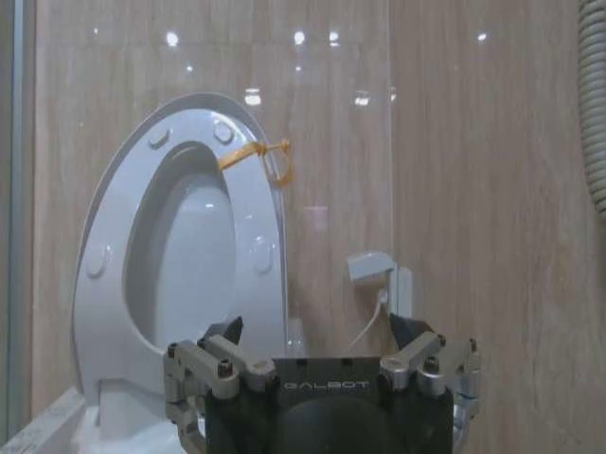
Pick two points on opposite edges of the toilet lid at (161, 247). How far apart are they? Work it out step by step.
Actual span: about 36.5 cm
Edges: (81, 251), (283, 241)
Span in pixels = sqrt((283 - 81)^2 + (251 - 241)^2) = 202 px
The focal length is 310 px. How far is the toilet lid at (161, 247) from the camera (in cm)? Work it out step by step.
Distance = focal length * actual span / span in pixels = 310 * 36.5 / 202 = 56.0 cm
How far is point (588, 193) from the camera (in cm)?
27.3
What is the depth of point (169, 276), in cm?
59.6
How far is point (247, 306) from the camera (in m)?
0.489
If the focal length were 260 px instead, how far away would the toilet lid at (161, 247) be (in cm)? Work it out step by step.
Distance = focal length * actual span / span in pixels = 260 * 36.5 / 202 = 47.0 cm
